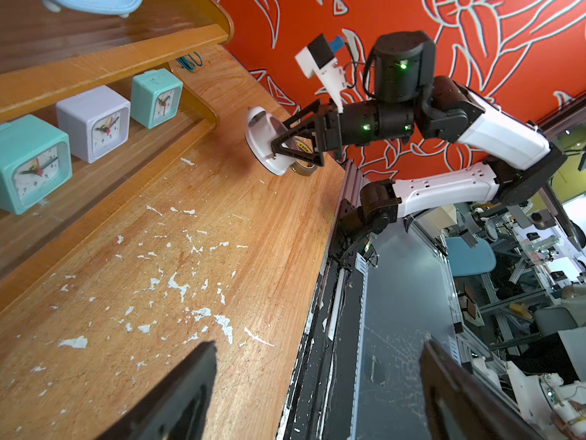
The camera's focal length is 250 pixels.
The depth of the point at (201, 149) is 0.442 m.
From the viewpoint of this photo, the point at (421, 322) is 0.606 m away.
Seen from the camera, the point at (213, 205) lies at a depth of 0.401 m.
